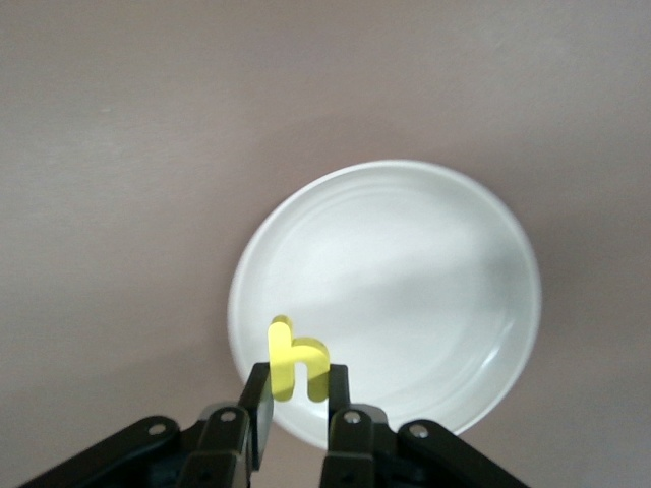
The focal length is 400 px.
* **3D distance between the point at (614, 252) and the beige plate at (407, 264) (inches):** 5.9
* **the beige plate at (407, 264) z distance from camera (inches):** 10.4
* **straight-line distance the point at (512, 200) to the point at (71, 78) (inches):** 11.4
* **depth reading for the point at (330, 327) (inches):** 10.6
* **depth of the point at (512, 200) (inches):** 10.4
